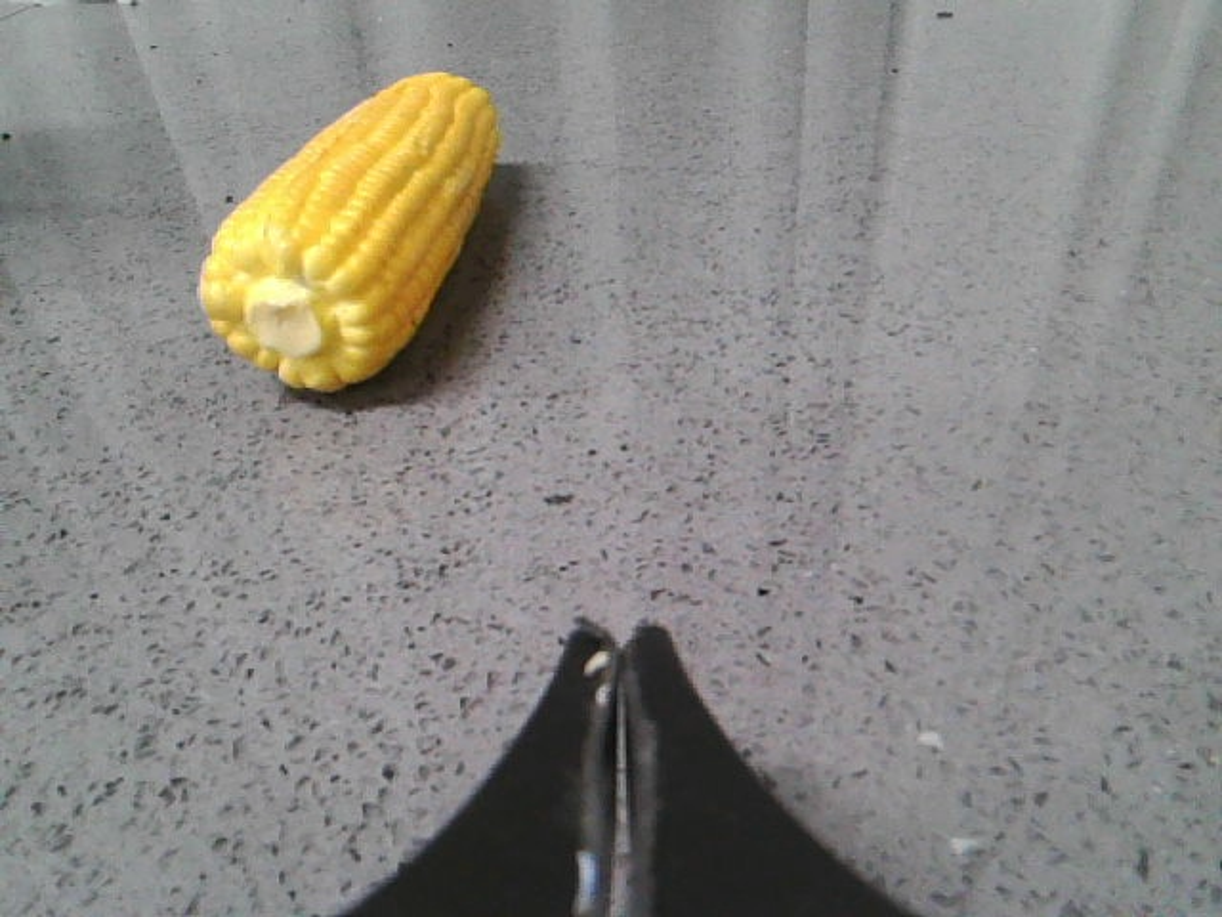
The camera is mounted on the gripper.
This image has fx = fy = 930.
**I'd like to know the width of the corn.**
0.050 m.

